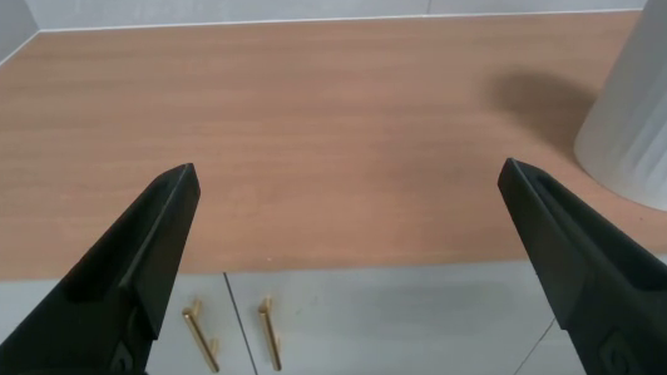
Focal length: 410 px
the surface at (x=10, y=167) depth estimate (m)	0.46
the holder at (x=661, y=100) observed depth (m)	0.36
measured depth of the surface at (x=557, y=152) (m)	0.48
